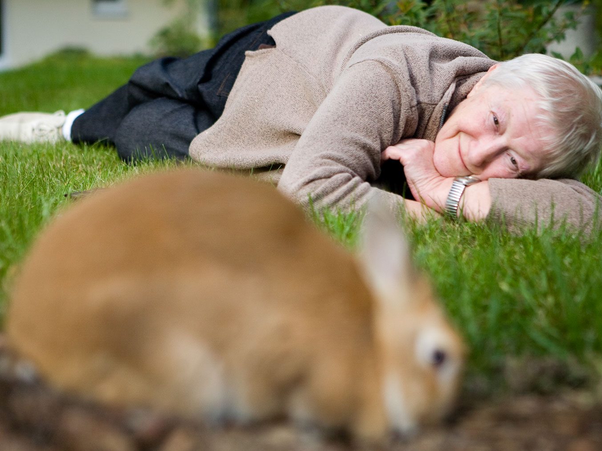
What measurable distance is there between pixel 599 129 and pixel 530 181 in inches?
17.4

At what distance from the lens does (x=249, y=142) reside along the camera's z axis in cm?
335

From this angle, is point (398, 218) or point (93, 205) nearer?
point (93, 205)

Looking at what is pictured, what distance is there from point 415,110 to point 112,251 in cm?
189

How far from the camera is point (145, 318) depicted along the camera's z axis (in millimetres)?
1364

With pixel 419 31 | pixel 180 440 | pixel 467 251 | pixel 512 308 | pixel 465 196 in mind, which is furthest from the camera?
pixel 419 31

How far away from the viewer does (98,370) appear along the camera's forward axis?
1.39 m

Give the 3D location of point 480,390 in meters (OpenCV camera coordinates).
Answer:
(0.41, 0.37, 1.61)

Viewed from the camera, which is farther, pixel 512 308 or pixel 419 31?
pixel 419 31

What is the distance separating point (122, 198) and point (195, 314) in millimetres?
317

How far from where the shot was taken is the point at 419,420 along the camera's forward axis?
56.0 inches

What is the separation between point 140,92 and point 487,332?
291cm

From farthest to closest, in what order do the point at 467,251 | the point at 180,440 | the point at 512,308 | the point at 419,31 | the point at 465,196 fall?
the point at 419,31, the point at 465,196, the point at 467,251, the point at 512,308, the point at 180,440

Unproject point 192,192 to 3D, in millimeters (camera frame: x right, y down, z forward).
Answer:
(-226, -68, 1491)

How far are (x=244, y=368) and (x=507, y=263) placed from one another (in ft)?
3.84

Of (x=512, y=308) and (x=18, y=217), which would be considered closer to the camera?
(x=512, y=308)

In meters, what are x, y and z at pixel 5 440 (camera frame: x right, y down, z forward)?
(-0.53, 0.38, 1.28)

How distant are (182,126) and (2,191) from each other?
1019 millimetres

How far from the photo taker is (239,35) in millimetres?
3967

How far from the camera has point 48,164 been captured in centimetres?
372

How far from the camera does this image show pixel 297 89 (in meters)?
3.31

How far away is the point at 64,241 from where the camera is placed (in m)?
1.46

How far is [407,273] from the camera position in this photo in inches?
56.2
